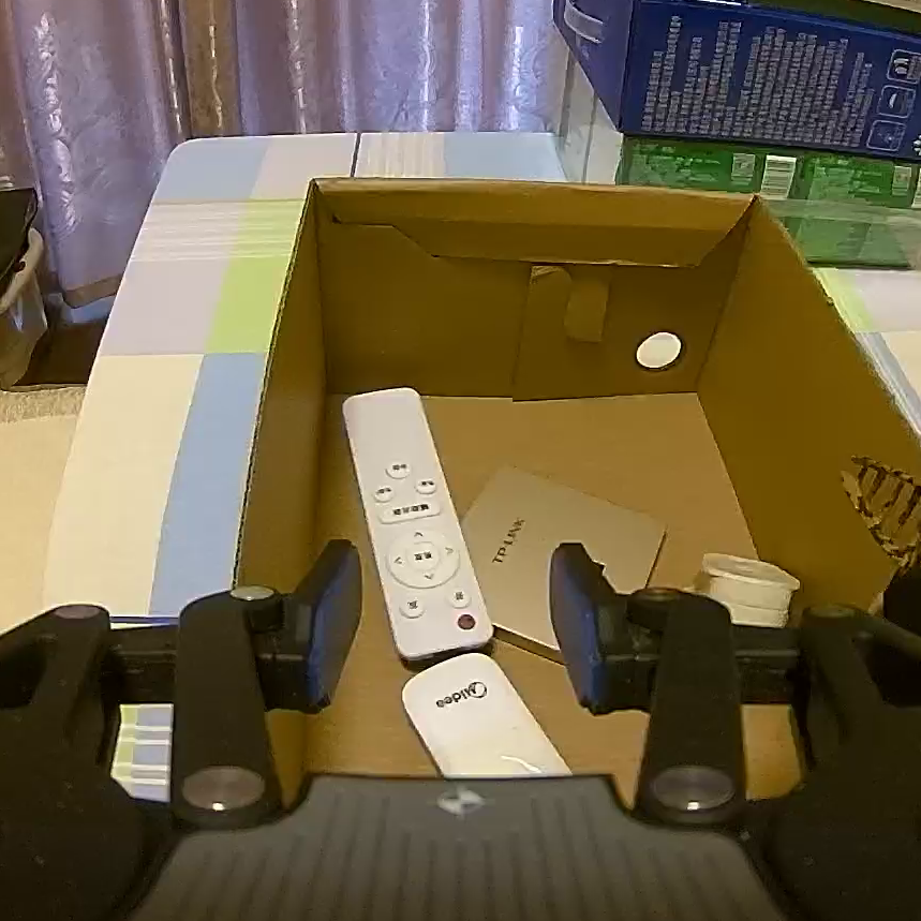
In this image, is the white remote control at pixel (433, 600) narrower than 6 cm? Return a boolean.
True
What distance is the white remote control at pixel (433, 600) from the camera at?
About 314 mm.
